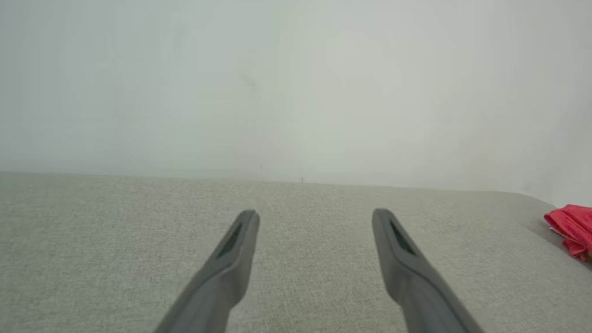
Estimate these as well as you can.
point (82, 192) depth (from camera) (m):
0.262
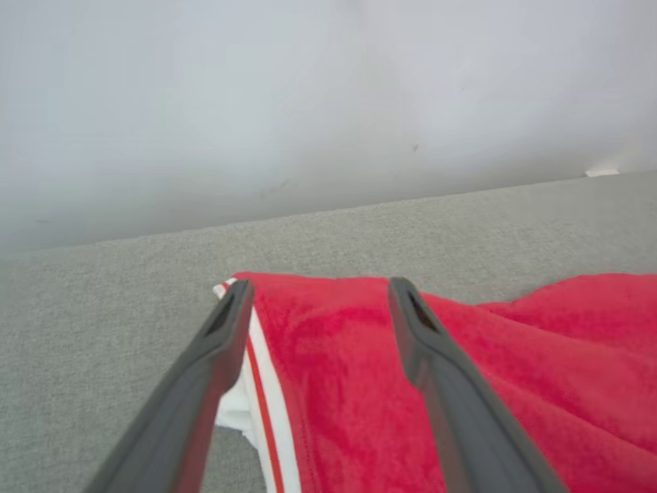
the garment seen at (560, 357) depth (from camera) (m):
0.189
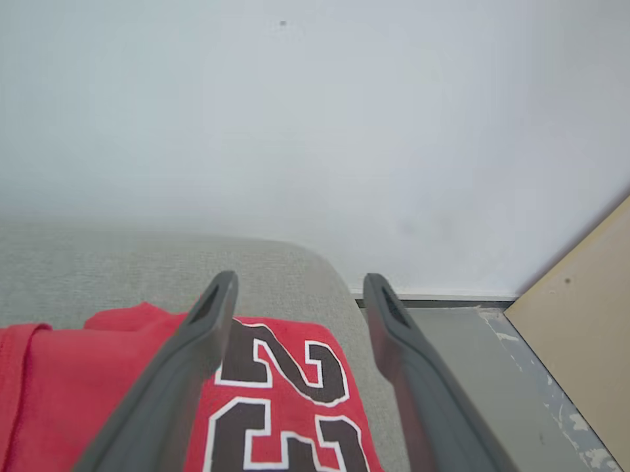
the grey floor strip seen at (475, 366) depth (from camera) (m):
0.973
